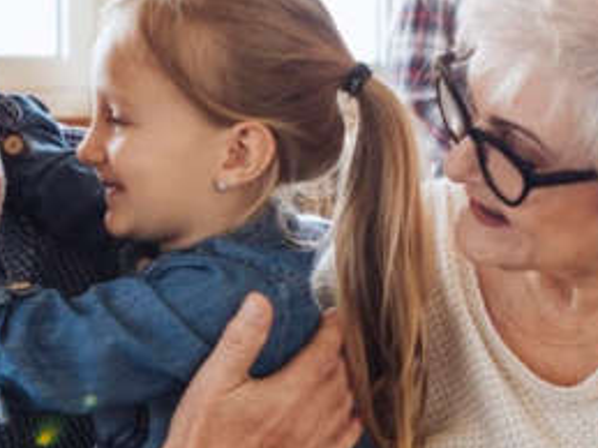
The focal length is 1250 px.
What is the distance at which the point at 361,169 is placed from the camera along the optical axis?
1.28 m

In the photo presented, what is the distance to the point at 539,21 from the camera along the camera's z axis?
1138mm

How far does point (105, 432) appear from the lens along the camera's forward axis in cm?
126

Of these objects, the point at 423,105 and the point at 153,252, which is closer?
the point at 153,252

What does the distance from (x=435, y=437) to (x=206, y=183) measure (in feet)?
1.17

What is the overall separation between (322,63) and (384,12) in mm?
3892

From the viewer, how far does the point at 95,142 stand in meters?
1.33

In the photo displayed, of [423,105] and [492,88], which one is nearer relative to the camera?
[492,88]

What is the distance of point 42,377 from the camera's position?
3.68ft

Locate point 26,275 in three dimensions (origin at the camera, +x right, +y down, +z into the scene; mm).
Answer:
(-302, 58, 1376)

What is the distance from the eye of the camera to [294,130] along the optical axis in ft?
4.34

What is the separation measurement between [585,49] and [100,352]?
1.69 ft

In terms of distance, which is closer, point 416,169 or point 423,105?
point 416,169

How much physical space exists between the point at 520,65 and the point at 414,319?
0.27 m

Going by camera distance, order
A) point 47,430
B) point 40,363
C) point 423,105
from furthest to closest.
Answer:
point 423,105 > point 47,430 > point 40,363

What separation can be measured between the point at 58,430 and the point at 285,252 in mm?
314

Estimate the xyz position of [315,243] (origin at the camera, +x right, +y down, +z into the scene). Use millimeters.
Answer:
(17, 21, 1361)

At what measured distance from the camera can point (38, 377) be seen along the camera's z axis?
1118 mm

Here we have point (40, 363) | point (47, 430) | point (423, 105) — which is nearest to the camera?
point (40, 363)

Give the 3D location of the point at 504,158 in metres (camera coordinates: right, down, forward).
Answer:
(0.19, -0.06, 1.18)

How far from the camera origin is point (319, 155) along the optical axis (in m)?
1.36

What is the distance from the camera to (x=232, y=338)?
3.89 ft

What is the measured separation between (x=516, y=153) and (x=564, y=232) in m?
0.09
